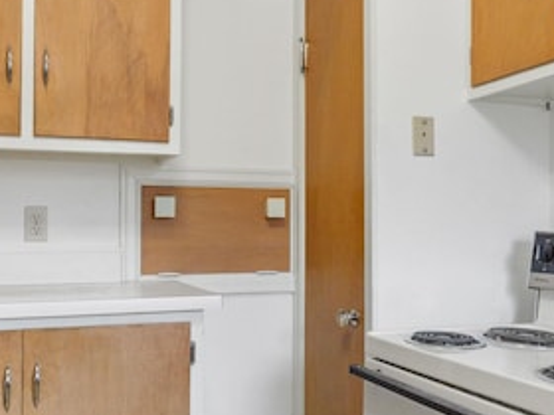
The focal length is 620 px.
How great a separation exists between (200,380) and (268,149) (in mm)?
1003

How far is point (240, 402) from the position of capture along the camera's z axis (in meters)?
2.24

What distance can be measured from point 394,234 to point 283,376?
83 cm

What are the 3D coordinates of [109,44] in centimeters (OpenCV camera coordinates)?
(-48, -46, 177)

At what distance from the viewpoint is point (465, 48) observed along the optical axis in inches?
74.0

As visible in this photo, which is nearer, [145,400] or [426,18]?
[145,400]

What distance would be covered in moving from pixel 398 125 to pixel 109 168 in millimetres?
944

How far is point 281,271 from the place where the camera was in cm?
230

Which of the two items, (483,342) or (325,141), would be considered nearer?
(483,342)

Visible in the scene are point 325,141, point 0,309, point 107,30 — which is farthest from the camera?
point 325,141

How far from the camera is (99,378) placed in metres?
1.48

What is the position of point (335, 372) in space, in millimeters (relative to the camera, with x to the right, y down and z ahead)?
(189, 542, 2012)

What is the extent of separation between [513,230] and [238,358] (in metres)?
1.04

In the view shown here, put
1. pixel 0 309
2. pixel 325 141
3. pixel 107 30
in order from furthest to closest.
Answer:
pixel 325 141
pixel 107 30
pixel 0 309

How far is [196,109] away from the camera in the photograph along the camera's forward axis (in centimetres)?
223

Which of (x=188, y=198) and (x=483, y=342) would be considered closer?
(x=483, y=342)

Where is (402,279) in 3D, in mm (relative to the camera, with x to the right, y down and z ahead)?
(359, 210, 1790)

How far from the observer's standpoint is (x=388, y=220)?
178cm

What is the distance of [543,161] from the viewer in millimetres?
1961

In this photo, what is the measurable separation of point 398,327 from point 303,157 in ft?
2.50

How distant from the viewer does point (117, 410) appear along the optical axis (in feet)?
4.89

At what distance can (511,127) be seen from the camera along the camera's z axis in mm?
1933

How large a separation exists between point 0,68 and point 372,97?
1028 mm
